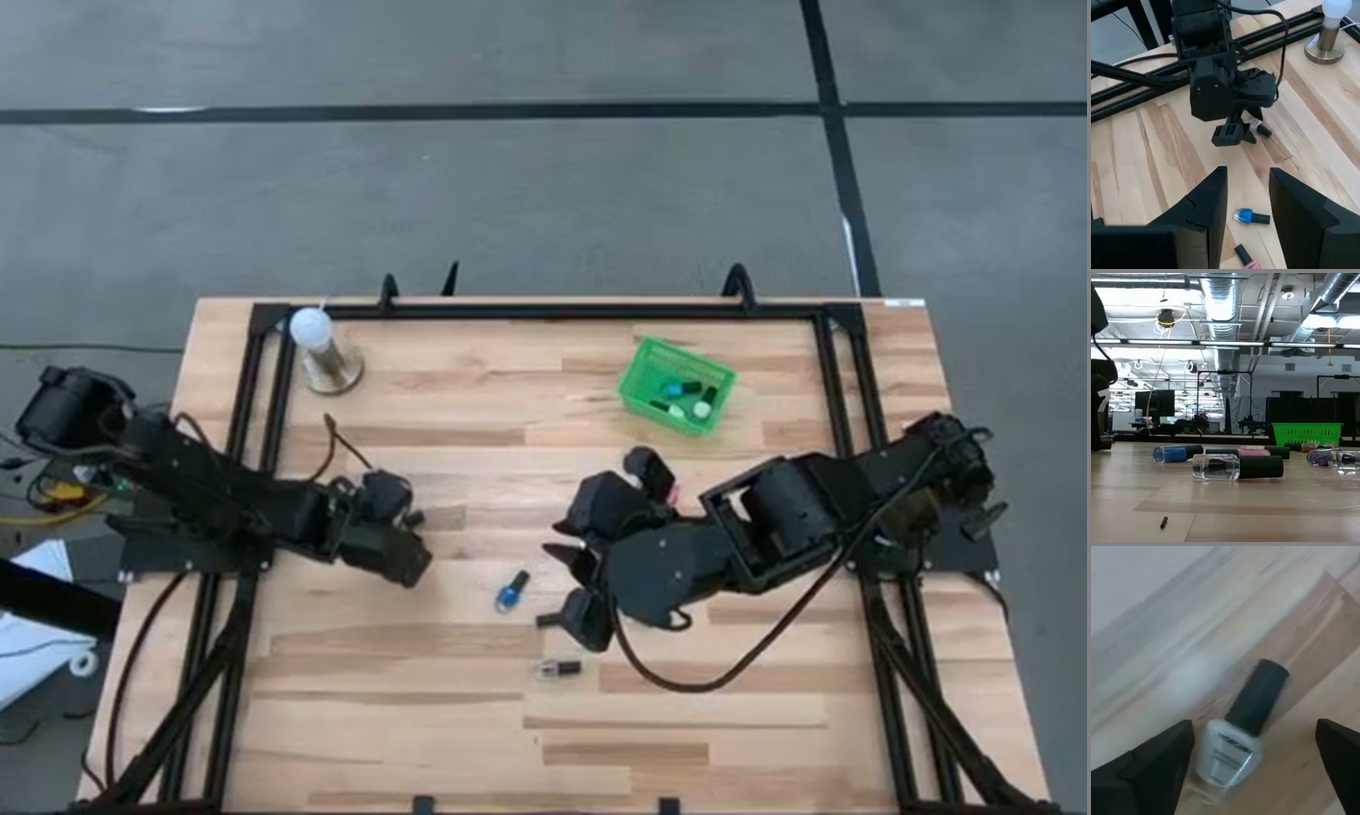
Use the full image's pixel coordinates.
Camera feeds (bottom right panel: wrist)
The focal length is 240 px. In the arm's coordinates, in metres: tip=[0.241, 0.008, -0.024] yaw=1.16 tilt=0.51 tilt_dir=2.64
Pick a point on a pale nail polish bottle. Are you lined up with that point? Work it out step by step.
Pale nail polish bottle: pixel (1227, 759)
Going straight down, the gripper lands at: (1257, 725)
Gap right in the image ≈ -0.013 m
Gap up in the image ≈ -0.015 m
Image right, in the arm's axes = (cos(yaw), sin(yaw)) = (cos(1.16), sin(1.16)) = (0.399, 0.917)
Image up, in the arm's axes = (-sin(yaw), cos(yaw)) = (-0.917, 0.399)
Move = gap right × image right + gap up × image up = -0.013 × (0.399, 0.917) + (-0.015) × (-0.917, 0.399) = (0.009, -0.018) m
New position = tip + move = (0.241, 0.008) + (0.009, -0.018) = (0.250, -0.010) m
Length of the move = √(0.009² + (-0.018)²) = 0.02012 m
Lined up (within 0.02 m)? 0.02012 ≥ 0.02, so no
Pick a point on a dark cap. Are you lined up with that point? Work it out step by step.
Dark cap: pixel (1257, 698)
Going straight down, the gripper lands at: (1257, 725)
Gap right in the image ≈ 0.001 m
Gap up in the image ≈ 0.011 m
Image right, in the arm's axes = (cos(yaw), sin(yaw)) = (cos(1.16), sin(1.16)) = (0.399, 0.917)
Image up, in the arm's axes = (-sin(yaw), cos(yaw)) = (-0.917, 0.399)
Move = gap right × image right + gap up × image up = 0.001 × (0.399, 0.917) + 0.011 × (-0.917, 0.399) = (-0.010, 0.005) m
New position = tip + move = (0.241, 0.008) + (-0.010, 0.005) = (0.231, 0.013) m
Length of the move = √((-0.010)² + 0.005²) = 0.011 m
Lined up (within 0.02 m)? 0.011 < 0.02, so yes
